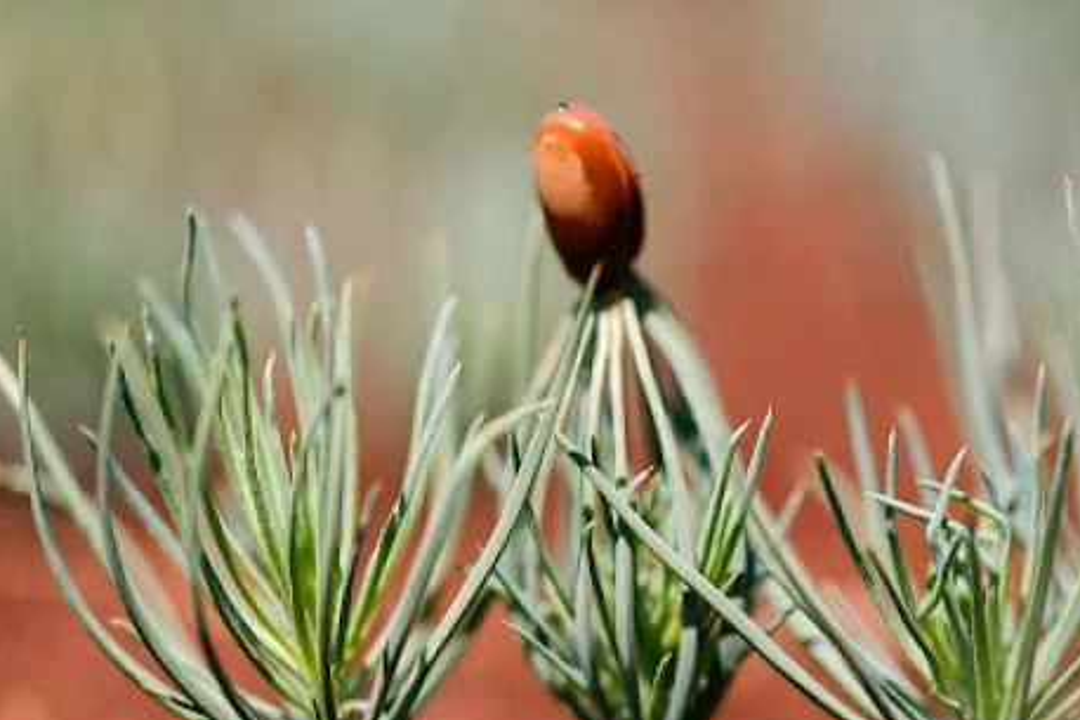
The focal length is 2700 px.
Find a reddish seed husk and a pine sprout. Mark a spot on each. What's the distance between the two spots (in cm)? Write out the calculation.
Reddish seed husk: pixel (588, 192), depth ≈ 20.5 cm
Pine sprout: pixel (616, 584), depth ≈ 20.3 cm
Difference across the image ≈ 3.0 cm
Depth difference = 20.5 − 20.3 = 0.2 cm
Straight-line distance = √(difference across the image² + depth difference²) = √(3.0² + 0.2²) = 3.0 cm
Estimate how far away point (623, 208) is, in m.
0.206
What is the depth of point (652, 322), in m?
0.211
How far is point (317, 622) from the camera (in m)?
0.202
